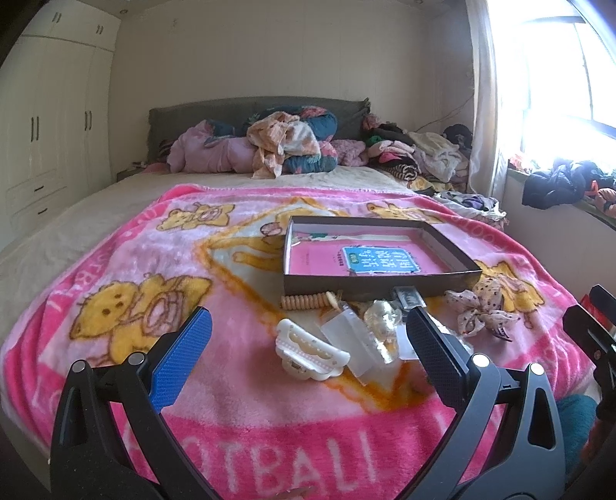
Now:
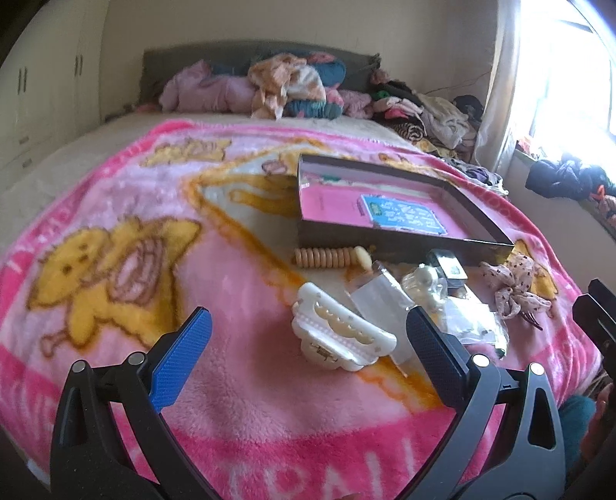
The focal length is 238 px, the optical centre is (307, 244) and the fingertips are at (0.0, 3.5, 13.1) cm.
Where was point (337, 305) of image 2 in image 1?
[304, 333]
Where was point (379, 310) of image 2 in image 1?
[342, 337]
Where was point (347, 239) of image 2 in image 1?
[324, 287]
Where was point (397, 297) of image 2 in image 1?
[355, 326]
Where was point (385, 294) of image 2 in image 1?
[347, 325]
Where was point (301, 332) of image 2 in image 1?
[280, 353]
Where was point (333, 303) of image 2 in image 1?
[301, 331]
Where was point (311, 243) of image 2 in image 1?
[294, 292]
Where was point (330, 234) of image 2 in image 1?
[310, 283]
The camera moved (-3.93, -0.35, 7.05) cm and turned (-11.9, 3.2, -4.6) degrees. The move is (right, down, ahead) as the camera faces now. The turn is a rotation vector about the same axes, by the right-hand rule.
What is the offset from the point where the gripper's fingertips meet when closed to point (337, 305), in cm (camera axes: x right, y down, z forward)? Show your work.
Same point in image 1: (304, 333)
Lens distortion: small
Corrected for the turn = (304, 333) rotated by (11.9, -3.2, 4.6) degrees = (286, 279)
Parallax in x = 286 - 337 = -51 px
Pixels from centre = 286 - 307 = -21 px
Depth = (focal length * move right - pixels from centre * move ahead) / parallax = (238 * (-3.93) - (-21) * 7.05) / (-51) = (-935.34 - (-148.05)) / (-51) = -787.29 / (-51) = 15.4 cm
Right of the camera: about 2.0 cm
Down from the camera: about 4.1 cm
Offset = (right, down, depth) - fingertips = (2.0, 4.1, 15.4) - (0.0, 3.5, 13.1) = (2.0, 0.6, 2.3) cm
Would closing now pinch that exact spot? no
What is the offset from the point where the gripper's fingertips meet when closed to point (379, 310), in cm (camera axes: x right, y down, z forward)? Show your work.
Same point in image 1: (342, 337)
Lens distortion: small
Corrected for the turn = (342, 337) rotated by (11.9, -3.2, 4.6) degrees = (322, 285)
Parallax in x = 322 - 379 = -57 px
Pixels from centre = 322 - 307 = 15 px
Depth = (focal length * move right - pixels from centre * move ahead) / parallax = (238 * (-3.93) - 15 * 7.05) / (-57) = (-935.34 - 105.75) / (-57) = -1041.09 / (-57) = 18.3 cm
Right of the camera: about 5.9 cm
Down from the camera: about 5.4 cm
Offset = (right, down, depth) - fingertips = (5.9, 5.4, 18.3) - (0.0, 3.5, 13.1) = (5.9, 1.9, 5.2) cm
Would closing now pinch that exact spot? no
